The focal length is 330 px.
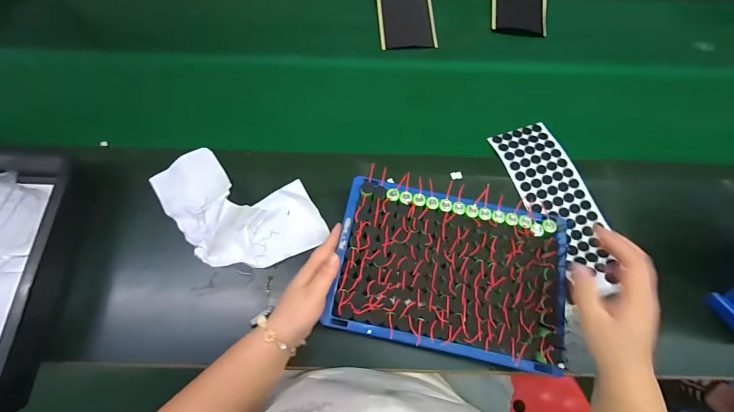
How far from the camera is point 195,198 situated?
52.7cm

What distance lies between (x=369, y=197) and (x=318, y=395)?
0.810 feet

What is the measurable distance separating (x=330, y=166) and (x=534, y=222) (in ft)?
1.067

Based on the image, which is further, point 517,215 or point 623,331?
point 517,215

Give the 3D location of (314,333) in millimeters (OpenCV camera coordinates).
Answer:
(-72, 176, 461)

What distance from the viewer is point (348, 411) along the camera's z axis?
0.987 ft

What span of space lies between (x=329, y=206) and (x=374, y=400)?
30.7 cm

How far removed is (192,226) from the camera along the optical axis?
1.688ft

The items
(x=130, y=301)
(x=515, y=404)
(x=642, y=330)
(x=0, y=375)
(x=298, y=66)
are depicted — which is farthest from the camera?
(x=298, y=66)

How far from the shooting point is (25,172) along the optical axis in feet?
1.795

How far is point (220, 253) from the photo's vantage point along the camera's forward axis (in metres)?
0.497

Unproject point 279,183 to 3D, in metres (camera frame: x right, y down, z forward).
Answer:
(-0.140, -0.035, 0.536)

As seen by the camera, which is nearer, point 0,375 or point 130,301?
point 0,375

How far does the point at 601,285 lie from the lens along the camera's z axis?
13.47 inches

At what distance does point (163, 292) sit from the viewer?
0.508m

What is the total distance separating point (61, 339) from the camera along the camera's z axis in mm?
511

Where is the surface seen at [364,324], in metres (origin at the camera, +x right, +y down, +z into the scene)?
(-0.003, 0.148, 0.416)

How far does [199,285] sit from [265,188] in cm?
17.7

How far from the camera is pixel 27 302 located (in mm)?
424

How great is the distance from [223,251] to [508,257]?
40.2cm

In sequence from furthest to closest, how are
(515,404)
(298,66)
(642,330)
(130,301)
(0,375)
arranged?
(298,66), (515,404), (130,301), (0,375), (642,330)

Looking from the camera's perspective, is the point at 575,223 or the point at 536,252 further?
the point at 575,223

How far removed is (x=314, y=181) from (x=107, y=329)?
15.46 inches
